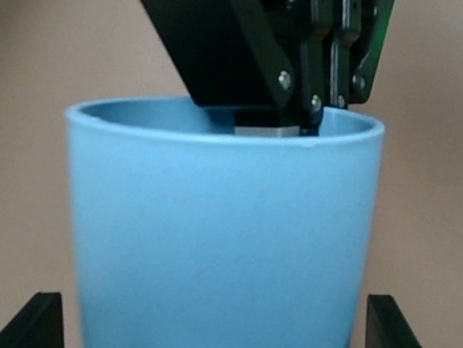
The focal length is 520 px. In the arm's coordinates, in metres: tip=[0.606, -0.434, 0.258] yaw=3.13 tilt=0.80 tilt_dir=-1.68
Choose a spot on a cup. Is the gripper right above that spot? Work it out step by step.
Cup: pixel (220, 239)
Going straight down, the gripper lands at: (217, 303)
Offset right in the image ≈ -0.001 m
Offset up in the image ≈ -0.001 m
Image right, in the arm's axes = (cos(yaw), sin(yaw)) = (cos(3.13), sin(3.13)) = (-1.000, 0.012)
Image up, in the arm's axes = (-sin(yaw), cos(yaw)) = (-0.012, -1.000)
Move = offset right · image right + offset up · image up = -0.001 · (-1.000, 0.012) + (-0.001) · (-0.012, -1.000) = (0.001, 0.001) m
New position = tip + move = (0.606, -0.434) + (0.001, 0.001) = (0.607, -0.433) m
Distance to move = √(0.001² + 0.001²) = 0.001 m
Lined up (within 0.02 m)? 0.001 < 0.02, so yes
